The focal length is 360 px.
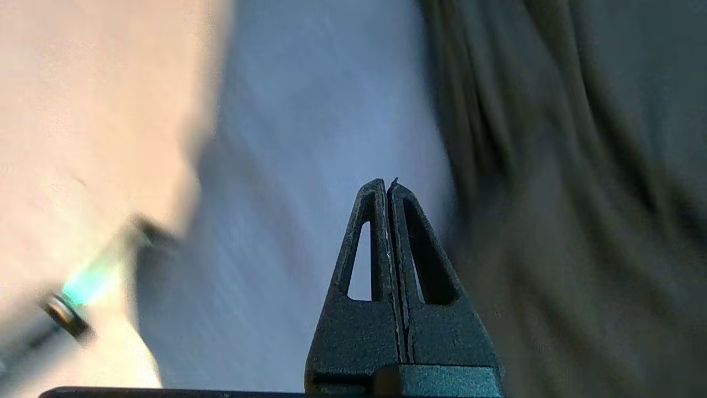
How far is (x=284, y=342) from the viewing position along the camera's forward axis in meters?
0.208

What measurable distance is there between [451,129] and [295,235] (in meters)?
0.107

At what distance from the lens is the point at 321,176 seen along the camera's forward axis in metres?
0.193

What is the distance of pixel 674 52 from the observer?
0.221m

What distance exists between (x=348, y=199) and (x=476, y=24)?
11.9cm

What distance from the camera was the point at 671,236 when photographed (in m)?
0.235

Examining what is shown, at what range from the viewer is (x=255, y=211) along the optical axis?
19.5 centimetres

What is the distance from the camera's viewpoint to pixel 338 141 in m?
0.192

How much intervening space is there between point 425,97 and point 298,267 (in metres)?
0.118

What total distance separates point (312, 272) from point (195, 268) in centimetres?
6.5

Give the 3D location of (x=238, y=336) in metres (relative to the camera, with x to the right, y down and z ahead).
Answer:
(-0.067, 0.076, 0.206)

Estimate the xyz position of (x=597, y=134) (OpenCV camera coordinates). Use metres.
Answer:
(0.148, -0.042, 0.217)

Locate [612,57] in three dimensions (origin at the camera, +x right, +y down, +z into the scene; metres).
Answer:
(0.153, -0.087, 0.212)

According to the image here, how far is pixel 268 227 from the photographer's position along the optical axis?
196 millimetres

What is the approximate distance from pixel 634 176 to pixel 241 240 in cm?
24.3

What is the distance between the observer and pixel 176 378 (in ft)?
0.694

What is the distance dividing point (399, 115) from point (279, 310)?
0.128 m

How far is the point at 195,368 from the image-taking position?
0.689 feet
